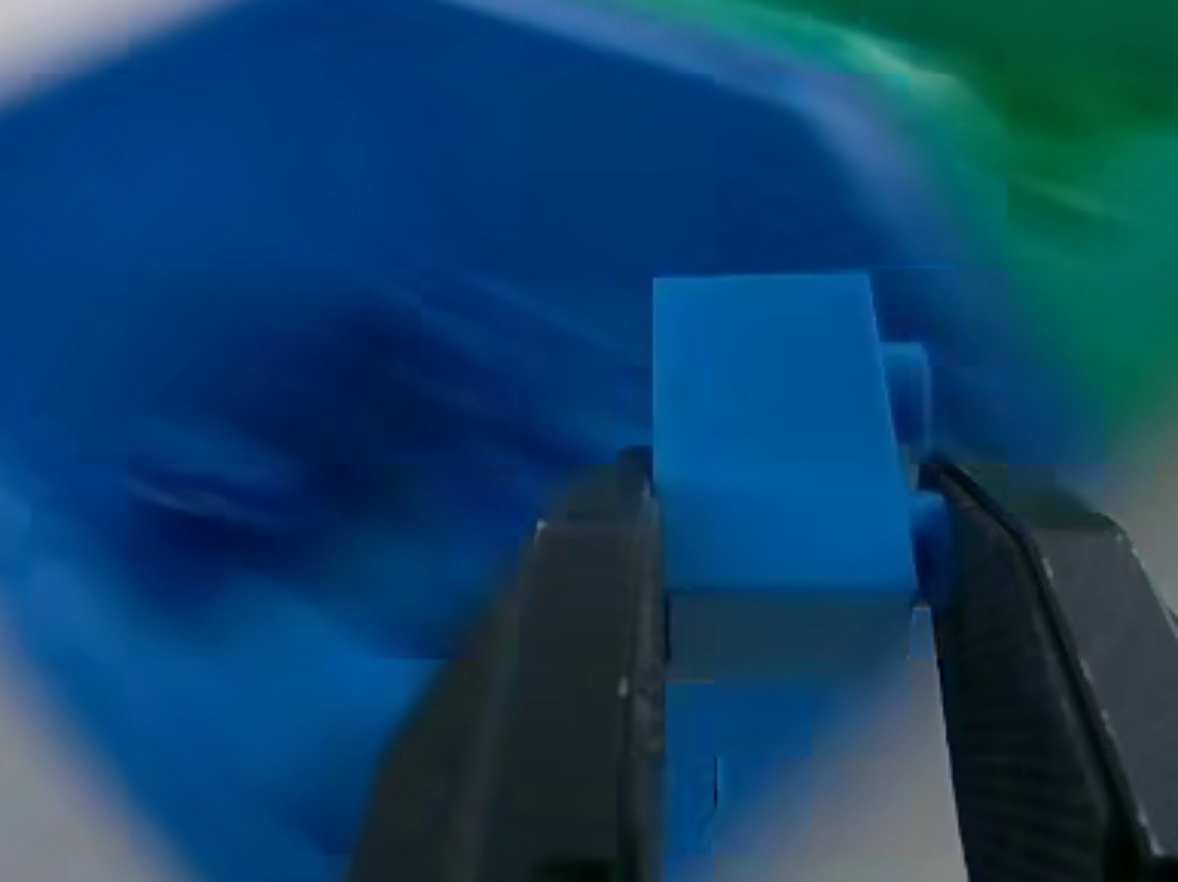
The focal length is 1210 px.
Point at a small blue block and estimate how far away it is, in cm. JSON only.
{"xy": [779, 462], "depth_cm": 9.2}
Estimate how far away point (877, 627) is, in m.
0.089
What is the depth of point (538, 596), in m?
0.071
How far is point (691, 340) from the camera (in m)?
0.100
